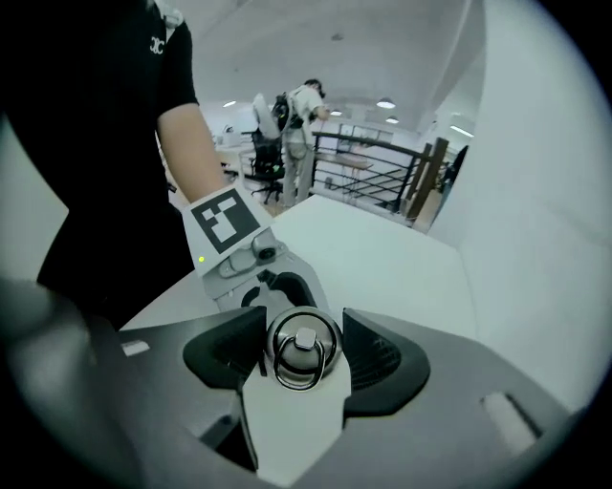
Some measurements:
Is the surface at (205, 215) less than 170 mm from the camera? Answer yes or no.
yes
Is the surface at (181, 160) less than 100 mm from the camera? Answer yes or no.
no
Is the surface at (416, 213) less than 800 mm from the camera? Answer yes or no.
no
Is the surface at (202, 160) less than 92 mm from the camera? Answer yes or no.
no
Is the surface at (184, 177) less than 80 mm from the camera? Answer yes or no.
no
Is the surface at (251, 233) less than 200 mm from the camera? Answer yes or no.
yes
